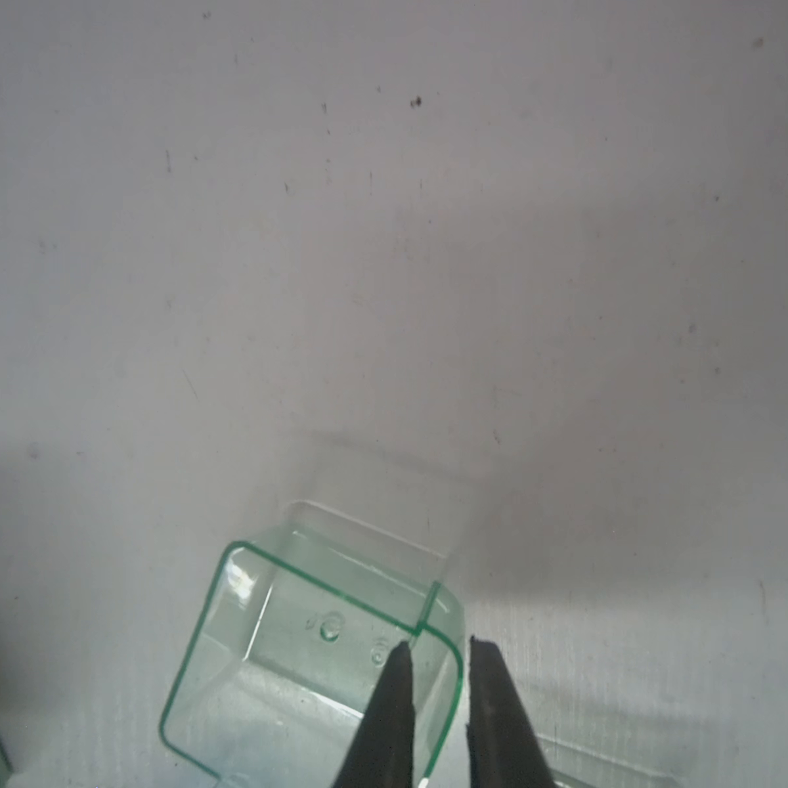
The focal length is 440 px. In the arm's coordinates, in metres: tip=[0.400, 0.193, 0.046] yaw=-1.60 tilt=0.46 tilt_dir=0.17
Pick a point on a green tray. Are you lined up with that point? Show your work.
Green tray: pixel (301, 649)
Going straight down, the gripper lands at: (438, 594)
Error right in the image ≈ -0.041 m
Error up in the image ≈ -0.018 m
Image right, in the arm's axes = (cos(yaw), sin(yaw)) = (cos(-1.60), sin(-1.60)) = (-0.029, -1.000)
Image up, in the arm's axes = (-sin(yaw), cos(yaw)) = (1.000, -0.029)
Move = error right · image right + error up · image up = -0.041 · (-0.029, -1.000) + (-0.018) · (1.000, -0.029) = (-0.017, 0.042) m
Goal = tip + move = (0.400, 0.193) + (-0.017, 0.042) = (0.383, 0.235) m
Distance to move = √((-0.017)² + 0.042²) = 0.045 m
Lined up (within 0.02 m)? 0.045 ≥ 0.02, so no
